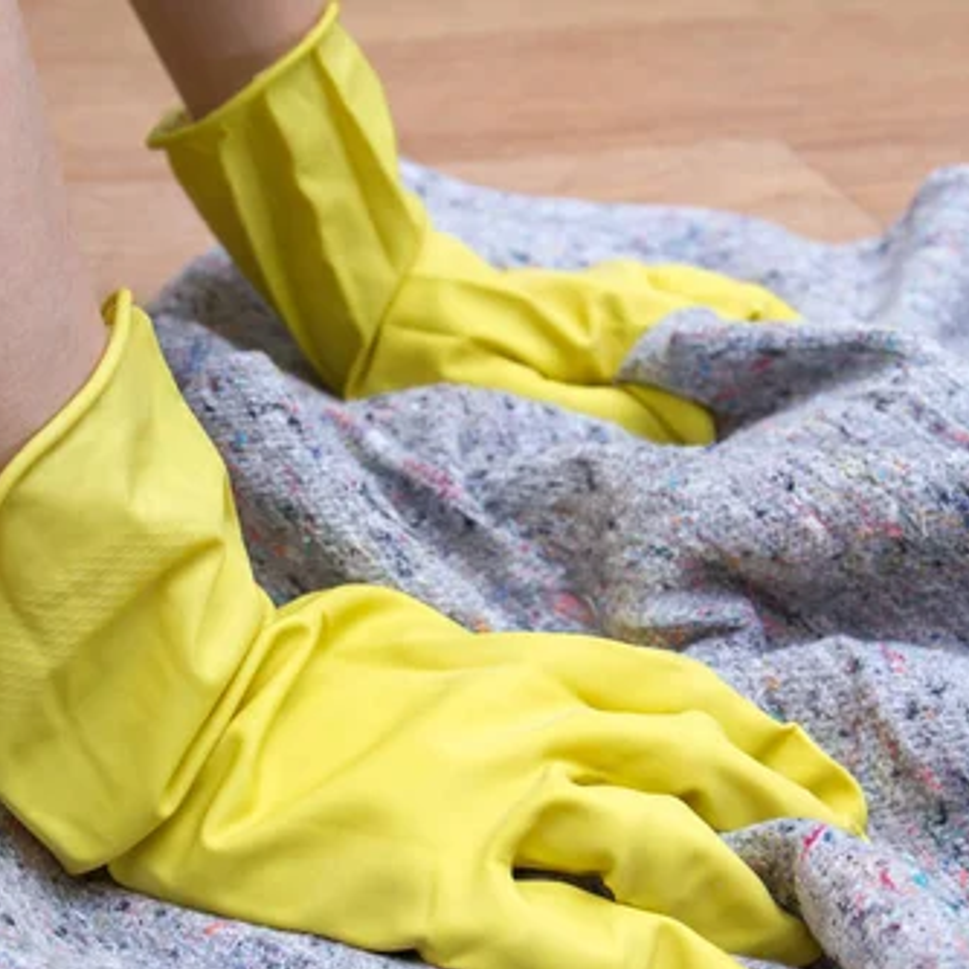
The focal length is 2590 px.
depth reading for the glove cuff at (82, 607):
58.6 cm
